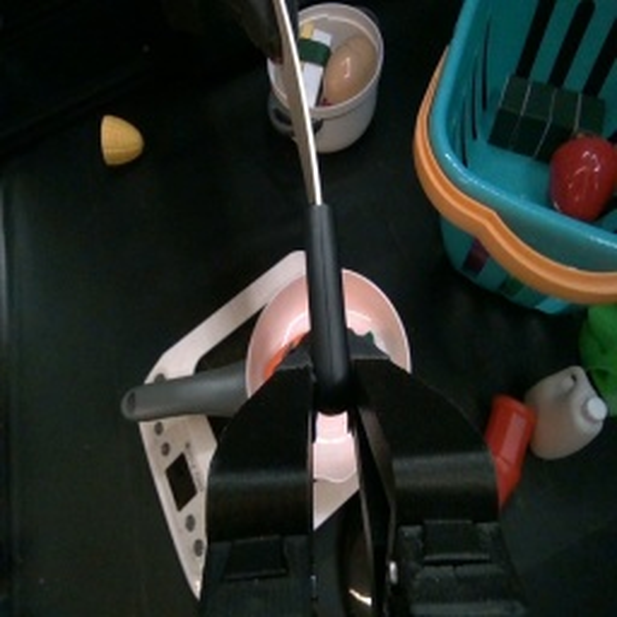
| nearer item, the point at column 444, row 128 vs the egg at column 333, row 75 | the point at column 444, row 128 |
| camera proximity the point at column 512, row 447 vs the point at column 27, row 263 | the point at column 512, row 447 |
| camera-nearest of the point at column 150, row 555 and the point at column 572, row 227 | the point at column 572, row 227 |
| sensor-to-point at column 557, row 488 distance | 11 inches |
